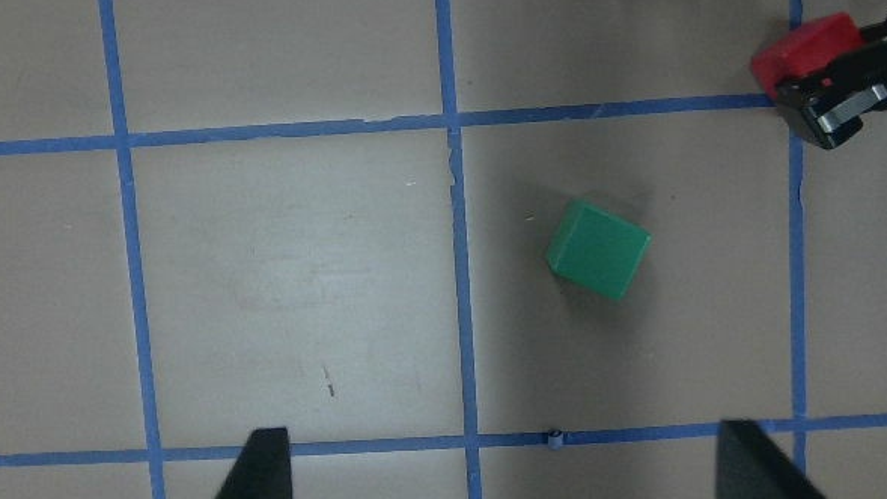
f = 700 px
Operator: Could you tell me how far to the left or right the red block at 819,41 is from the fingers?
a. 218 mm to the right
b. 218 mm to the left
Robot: a. 218 mm to the right
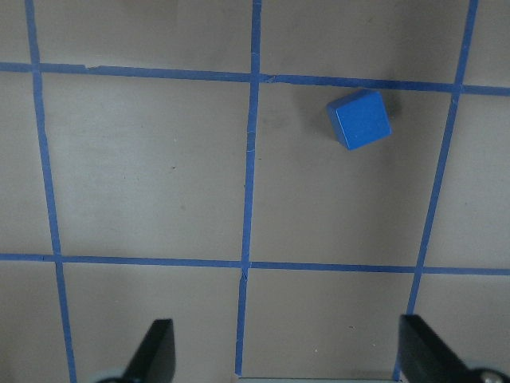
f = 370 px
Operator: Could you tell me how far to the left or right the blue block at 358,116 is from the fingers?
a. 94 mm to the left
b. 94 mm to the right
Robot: b. 94 mm to the right
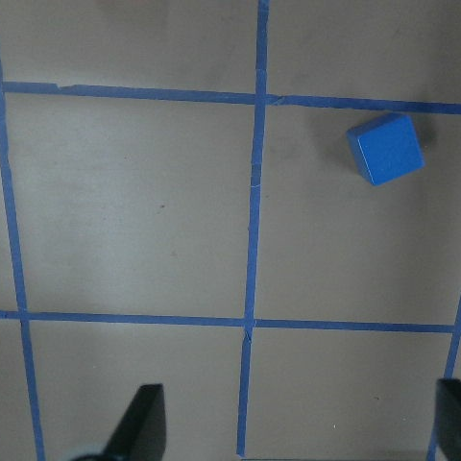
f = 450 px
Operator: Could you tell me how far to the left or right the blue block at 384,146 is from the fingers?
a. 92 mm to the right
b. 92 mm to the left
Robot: a. 92 mm to the right
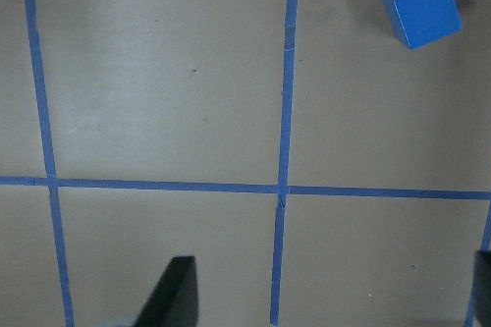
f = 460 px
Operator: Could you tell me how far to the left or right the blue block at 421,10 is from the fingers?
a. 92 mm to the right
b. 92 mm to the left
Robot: a. 92 mm to the right
